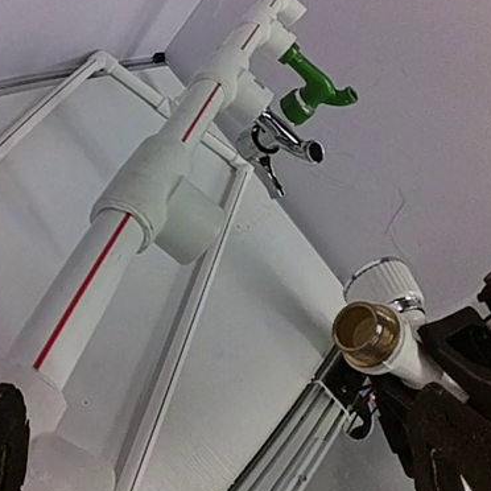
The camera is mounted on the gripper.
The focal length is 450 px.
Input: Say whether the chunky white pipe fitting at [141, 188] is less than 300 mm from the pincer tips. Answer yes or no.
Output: yes
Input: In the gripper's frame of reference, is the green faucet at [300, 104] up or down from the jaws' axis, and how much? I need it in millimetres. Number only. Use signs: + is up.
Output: -48
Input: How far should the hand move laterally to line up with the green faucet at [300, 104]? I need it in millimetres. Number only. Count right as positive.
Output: 87
